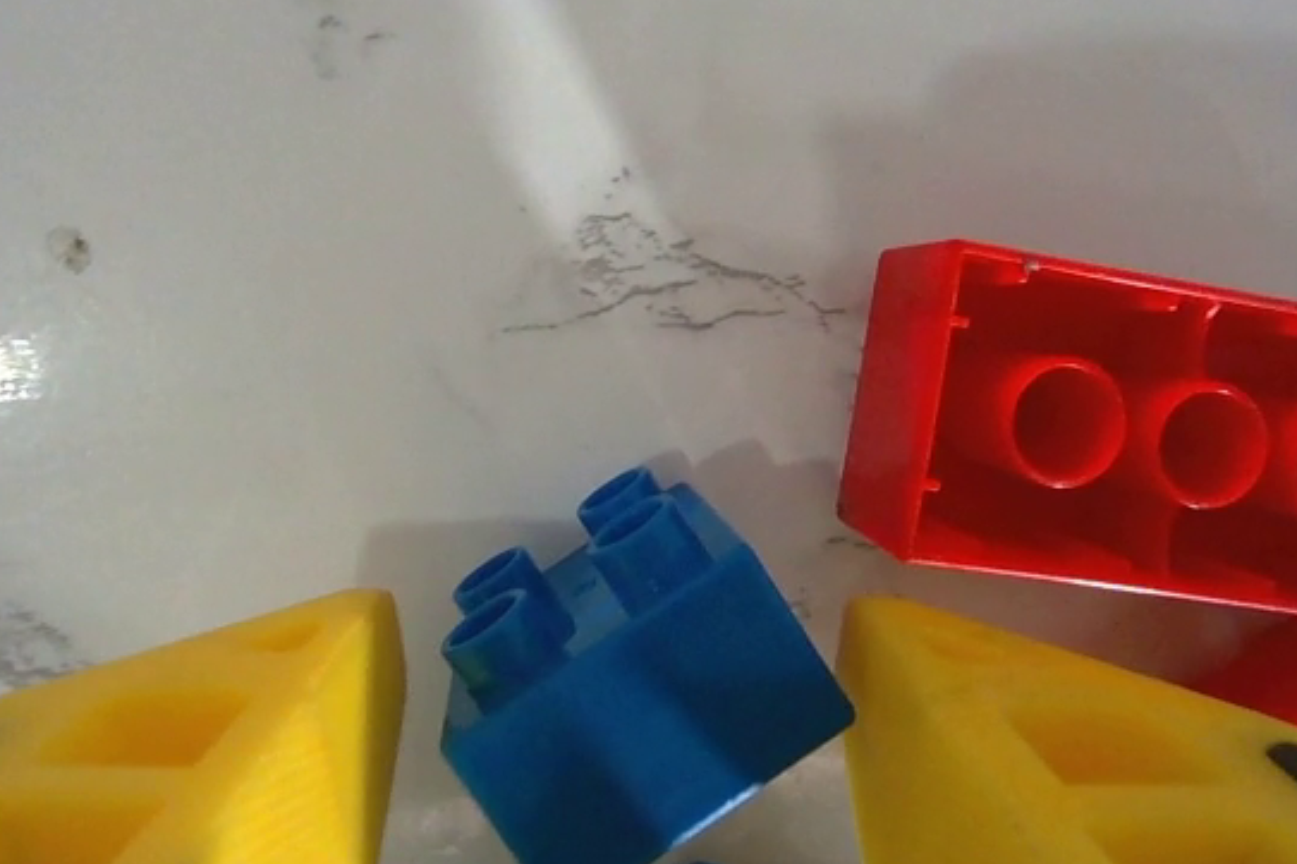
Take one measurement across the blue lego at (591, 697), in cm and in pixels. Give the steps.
Physical size ≈ 3.3 cm
Opposite edges: (464, 781), (770, 580)
Size in the image = sqrt((770 - 464)^2 + (781 - 580)^2) = 366 px
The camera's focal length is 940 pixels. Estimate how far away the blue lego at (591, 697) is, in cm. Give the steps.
Depth = focal length * physical size / size in the image = 940 * 3.3 / 366 = 8.5 cm
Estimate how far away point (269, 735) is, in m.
0.06
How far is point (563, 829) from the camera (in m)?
0.08
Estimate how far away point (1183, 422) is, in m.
0.10
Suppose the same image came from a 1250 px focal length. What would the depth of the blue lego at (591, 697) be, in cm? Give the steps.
Depth = focal length * physical size / size in the image = 1250 * 3.3 / 366 = 11.3 cm
